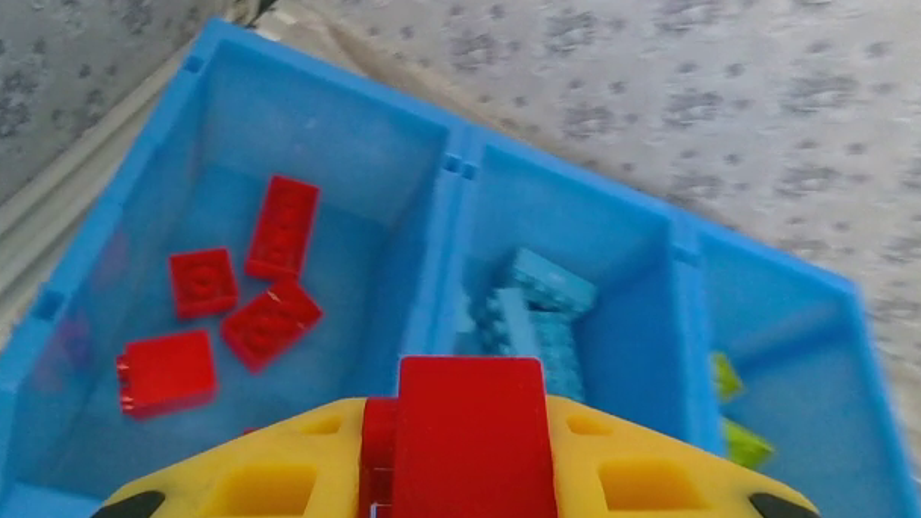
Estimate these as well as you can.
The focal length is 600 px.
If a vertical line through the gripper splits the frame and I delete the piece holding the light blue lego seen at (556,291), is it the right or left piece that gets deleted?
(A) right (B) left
A

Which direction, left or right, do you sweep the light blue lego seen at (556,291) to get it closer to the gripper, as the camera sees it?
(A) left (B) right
A

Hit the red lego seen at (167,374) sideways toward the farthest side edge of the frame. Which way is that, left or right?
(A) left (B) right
B

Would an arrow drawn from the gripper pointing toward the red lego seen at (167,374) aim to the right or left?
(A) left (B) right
A

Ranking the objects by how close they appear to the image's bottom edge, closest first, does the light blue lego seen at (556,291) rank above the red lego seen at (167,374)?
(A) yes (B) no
B

